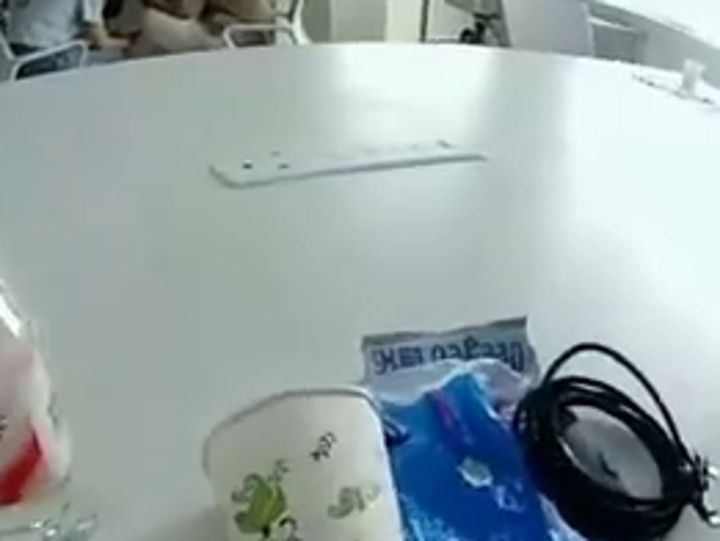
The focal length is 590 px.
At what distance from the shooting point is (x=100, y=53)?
2.18m

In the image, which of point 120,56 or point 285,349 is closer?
point 285,349

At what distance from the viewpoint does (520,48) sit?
1484 mm

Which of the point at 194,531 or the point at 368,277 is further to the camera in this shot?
the point at 368,277

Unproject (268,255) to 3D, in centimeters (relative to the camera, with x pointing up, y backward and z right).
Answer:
(1.1, -40.5, -6.4)

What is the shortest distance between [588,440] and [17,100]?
0.84 metres

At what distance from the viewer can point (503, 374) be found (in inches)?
10.68

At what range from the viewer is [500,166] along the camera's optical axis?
607 mm

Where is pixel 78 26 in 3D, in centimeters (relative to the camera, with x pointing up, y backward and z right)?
(106.9, -208.0, -110.5)

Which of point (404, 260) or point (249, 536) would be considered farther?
point (404, 260)

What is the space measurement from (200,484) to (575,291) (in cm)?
30.4

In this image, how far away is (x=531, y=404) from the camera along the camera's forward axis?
0.27 m

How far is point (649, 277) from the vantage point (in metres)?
0.45

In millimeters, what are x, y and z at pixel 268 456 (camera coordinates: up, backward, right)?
(-62, -186, -30)

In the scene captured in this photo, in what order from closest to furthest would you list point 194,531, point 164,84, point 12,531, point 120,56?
point 12,531 < point 194,531 < point 164,84 < point 120,56

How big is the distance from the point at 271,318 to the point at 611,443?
20.9 centimetres

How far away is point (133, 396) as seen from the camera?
10.85 inches

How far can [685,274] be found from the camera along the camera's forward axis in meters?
0.47

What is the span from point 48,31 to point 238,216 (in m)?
2.12

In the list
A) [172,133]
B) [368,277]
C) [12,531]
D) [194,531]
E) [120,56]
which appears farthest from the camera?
[120,56]

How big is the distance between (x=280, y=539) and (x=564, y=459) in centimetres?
14.1

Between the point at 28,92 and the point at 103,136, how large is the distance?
311 mm

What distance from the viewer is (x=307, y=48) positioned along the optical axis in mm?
1057
